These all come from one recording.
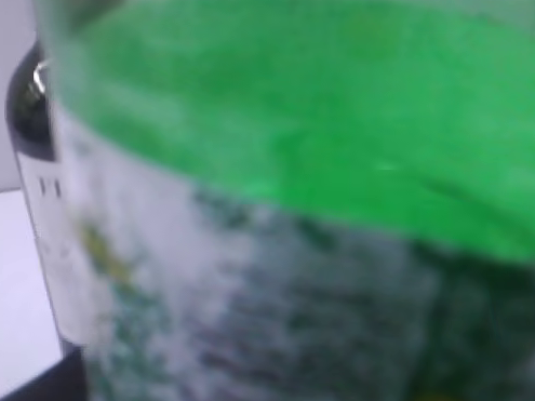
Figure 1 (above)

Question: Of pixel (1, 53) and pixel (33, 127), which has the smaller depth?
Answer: pixel (33, 127)

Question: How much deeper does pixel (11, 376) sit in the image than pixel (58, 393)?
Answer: 0.184 meters

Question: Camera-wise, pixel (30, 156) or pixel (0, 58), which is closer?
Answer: pixel (30, 156)

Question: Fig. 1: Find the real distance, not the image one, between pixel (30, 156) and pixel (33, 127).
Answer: 0.011 meters

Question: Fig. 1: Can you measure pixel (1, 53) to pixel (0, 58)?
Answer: 0.004 meters

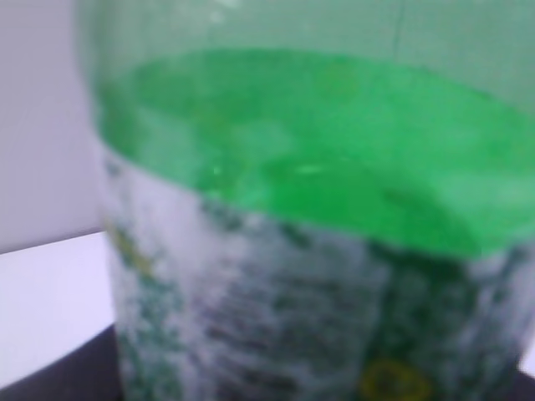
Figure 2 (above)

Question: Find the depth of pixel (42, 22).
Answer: 0.266 meters

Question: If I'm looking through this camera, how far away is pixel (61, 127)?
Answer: 0.306 meters

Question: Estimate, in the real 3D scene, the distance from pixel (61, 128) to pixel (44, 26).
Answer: 0.072 meters

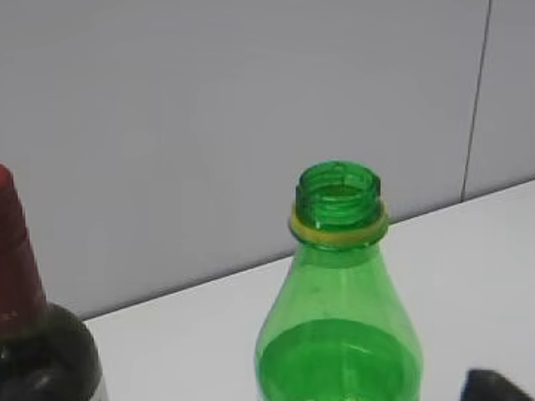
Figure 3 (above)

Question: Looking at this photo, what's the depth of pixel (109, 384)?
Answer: 0.464 meters

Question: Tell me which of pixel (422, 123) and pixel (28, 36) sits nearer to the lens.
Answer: pixel (28, 36)

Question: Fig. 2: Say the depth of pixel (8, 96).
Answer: 0.276 meters

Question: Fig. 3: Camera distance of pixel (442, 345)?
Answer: 0.507 meters

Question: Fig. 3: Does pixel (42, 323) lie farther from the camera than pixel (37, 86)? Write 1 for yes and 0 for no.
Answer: 0

